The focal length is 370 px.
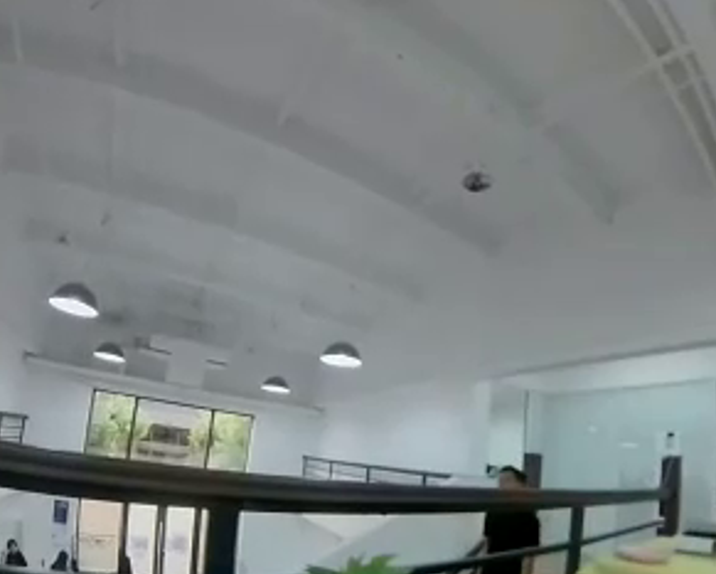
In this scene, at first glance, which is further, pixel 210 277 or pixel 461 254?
pixel 210 277

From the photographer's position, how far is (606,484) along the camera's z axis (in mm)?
3736

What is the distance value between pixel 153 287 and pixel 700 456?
310.90 inches

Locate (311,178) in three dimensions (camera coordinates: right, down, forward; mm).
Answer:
(-475, -1103, 3956)

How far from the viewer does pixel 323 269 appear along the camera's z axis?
17.304ft

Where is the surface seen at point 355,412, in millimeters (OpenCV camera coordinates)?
(-72, 2085, 6039)

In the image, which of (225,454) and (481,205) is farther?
(225,454)

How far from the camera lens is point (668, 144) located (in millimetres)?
2514

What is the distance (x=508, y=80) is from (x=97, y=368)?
7153 millimetres

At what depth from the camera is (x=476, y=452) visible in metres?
4.069

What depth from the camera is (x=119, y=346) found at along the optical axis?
6086 mm

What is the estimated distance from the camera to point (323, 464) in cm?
572.4

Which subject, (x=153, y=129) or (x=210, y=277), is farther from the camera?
(x=210, y=277)

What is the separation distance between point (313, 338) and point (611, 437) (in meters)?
5.072

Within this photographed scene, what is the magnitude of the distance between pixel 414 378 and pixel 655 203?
367.0 centimetres

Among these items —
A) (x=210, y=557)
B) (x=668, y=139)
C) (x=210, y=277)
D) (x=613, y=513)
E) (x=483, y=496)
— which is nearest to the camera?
(x=210, y=557)

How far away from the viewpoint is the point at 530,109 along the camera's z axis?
9.065 feet

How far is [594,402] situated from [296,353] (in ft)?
16.468

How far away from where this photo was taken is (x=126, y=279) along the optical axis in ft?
17.924

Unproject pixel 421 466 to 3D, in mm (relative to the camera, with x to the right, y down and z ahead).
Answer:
(856, 2436, 4629)

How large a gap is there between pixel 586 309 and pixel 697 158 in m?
1.691

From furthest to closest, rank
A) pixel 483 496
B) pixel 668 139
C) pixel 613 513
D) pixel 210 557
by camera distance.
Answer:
pixel 613 513 > pixel 668 139 > pixel 483 496 > pixel 210 557

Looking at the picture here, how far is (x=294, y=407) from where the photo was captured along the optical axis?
20.781 feet
